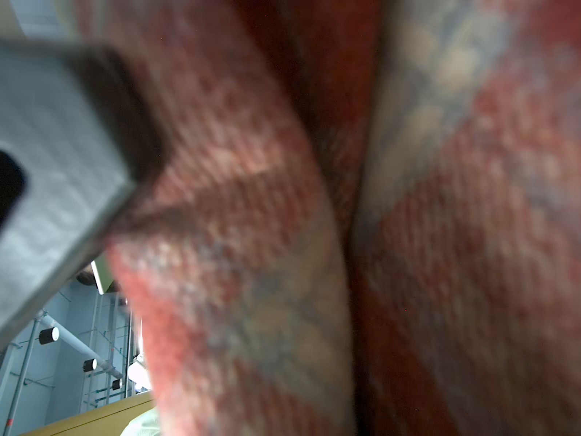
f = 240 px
Between the surface at (245, 396) and the surface at (236, 415), the distance is 3 mm.
The surface at (248, 402) is at a depth of 47 mm.
In this image, the depth of the surface at (236, 415) is roughly 46 mm.
The distance from the camera to the surface at (295, 384) is 50 mm.
A straight line from the surface at (231, 371) to the surface at (295, 384) would be 13 mm long.
The surface at (231, 371) lies at roughly 47 mm from the camera.
